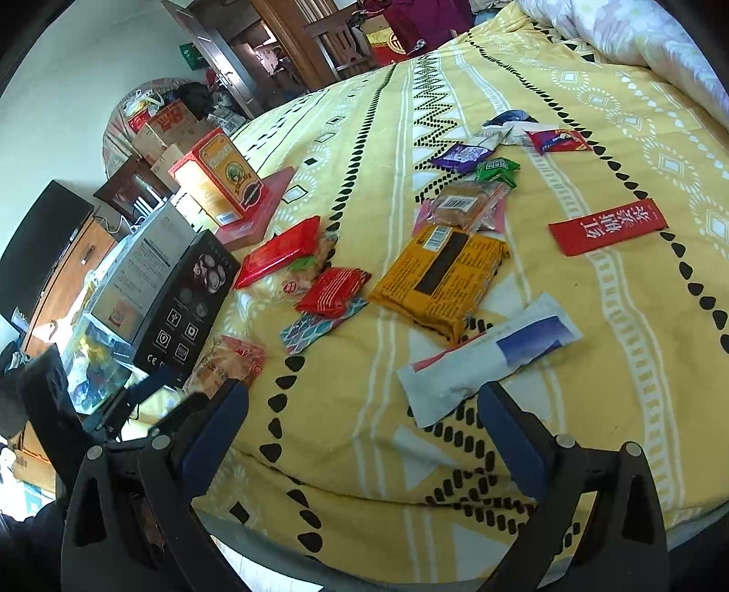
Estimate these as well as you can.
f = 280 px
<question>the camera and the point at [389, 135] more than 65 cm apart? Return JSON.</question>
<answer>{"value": false}</answer>
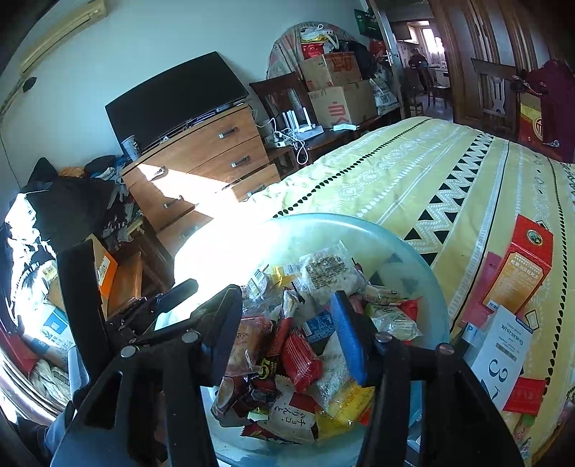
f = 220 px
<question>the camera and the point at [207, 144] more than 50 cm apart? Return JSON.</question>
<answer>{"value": true}</answer>
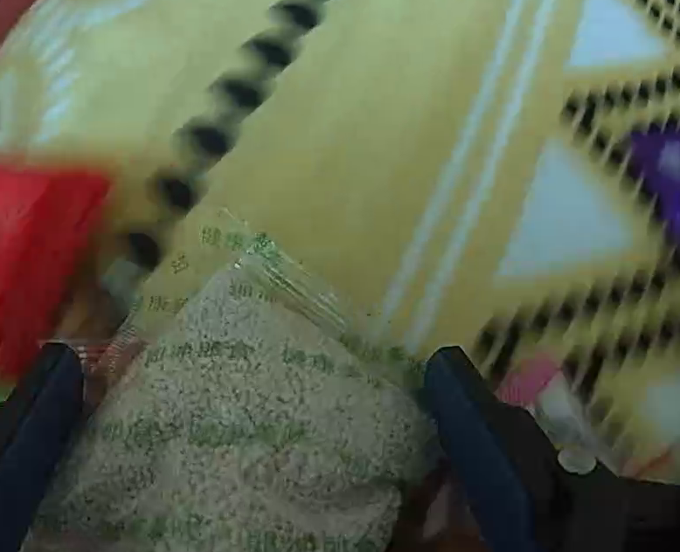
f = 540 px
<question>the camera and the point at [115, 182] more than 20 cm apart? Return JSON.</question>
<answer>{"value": false}</answer>
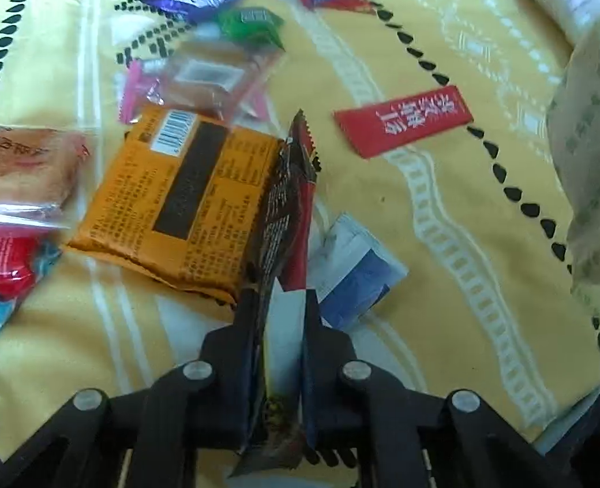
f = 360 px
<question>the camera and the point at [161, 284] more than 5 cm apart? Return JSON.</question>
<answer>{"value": true}</answer>
